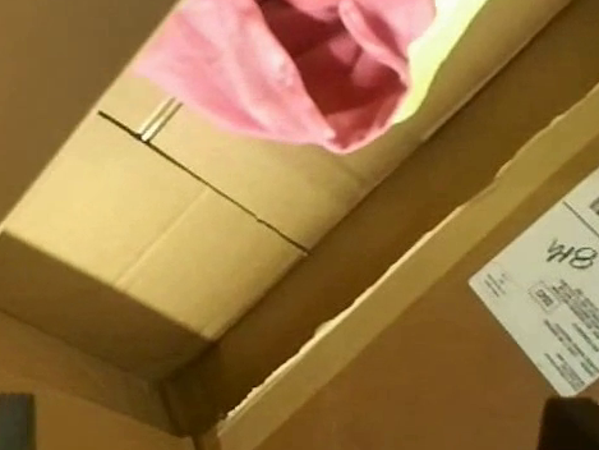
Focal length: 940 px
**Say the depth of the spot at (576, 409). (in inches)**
6.3 in

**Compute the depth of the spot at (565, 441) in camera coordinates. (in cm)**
16.0 cm

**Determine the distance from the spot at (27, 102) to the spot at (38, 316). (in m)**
0.360 m

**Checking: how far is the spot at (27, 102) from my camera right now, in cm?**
34.8 cm

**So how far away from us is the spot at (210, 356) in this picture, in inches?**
29.7 in

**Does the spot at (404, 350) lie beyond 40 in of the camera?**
No

